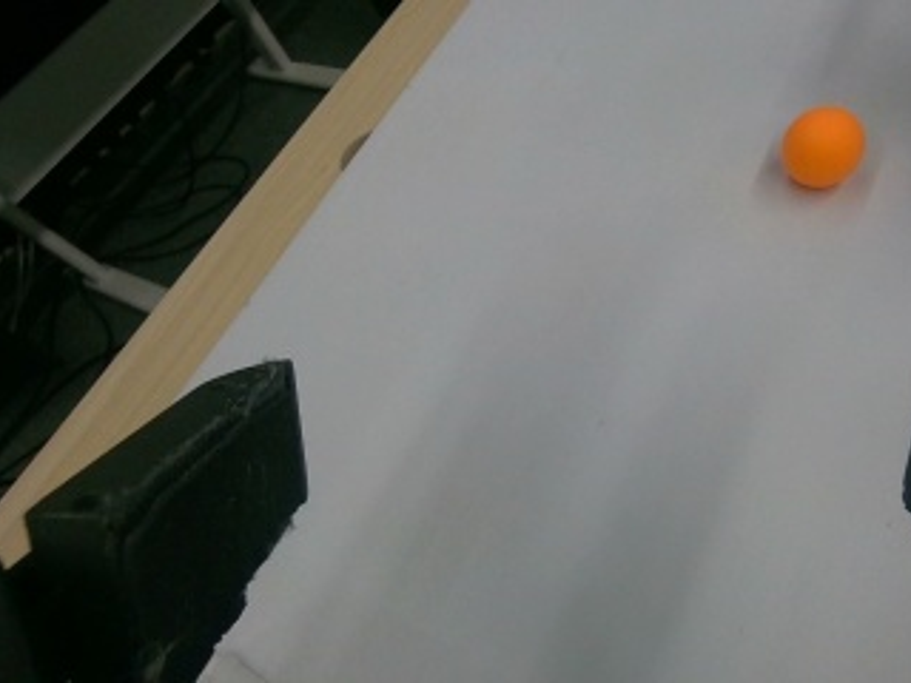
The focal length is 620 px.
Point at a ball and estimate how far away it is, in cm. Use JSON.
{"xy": [827, 149], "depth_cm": 30.6}
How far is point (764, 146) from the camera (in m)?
0.358
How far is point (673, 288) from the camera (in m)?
0.327
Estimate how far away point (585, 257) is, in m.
0.350
